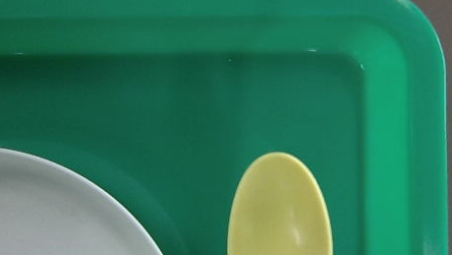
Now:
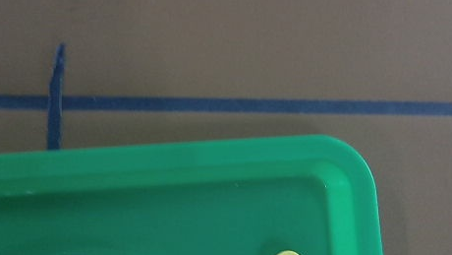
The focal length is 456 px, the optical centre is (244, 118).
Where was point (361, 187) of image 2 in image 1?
[422, 65]
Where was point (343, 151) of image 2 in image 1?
[399, 6]
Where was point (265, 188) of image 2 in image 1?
[273, 69]
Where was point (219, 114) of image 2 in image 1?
out of view
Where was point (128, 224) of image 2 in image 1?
[69, 109]
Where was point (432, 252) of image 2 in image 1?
out of view
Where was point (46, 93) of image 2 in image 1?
out of view
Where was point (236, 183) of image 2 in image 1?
[230, 59]
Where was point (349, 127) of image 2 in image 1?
out of view
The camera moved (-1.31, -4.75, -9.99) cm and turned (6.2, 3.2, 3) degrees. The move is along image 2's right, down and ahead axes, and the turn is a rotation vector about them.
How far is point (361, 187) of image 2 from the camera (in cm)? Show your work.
Match in image 1: (422, 65)
Lens distortion: small
With the camera's turn undone = (422, 65) rotated by (-6.2, -3.2, -3) degrees = (390, 107)
Shift in y = 107 - 187 = -80 px
Pixels from centre = 107 - 118 = -11 px
Depth = (focal length × move down - pixels from centre × move ahead) / shift = (456 × (-4.75) - (-11) × (-9.99)) / (-80) = (-2166 - 109.89) / (-80) = -2275.89 / (-80) = 28.4 cm
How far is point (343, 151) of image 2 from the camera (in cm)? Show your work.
Match in image 1: (399, 6)
Lens distortion: small
With the camera's turn undone = (399, 6) rotated by (-6.2, -3.2, -3) degrees = (364, 52)
Shift in y = 52 - 151 = -99 px
Pixels from centre = 52 - 118 = -66 px
Depth = (focal length × move down - pixels from centre × move ahead) / shift = (456 × (-4.75) - (-66) × (-9.99)) / (-99) = (-2166 - 659.34) / (-99) = -2825.34 / (-99) = 28.5 cm
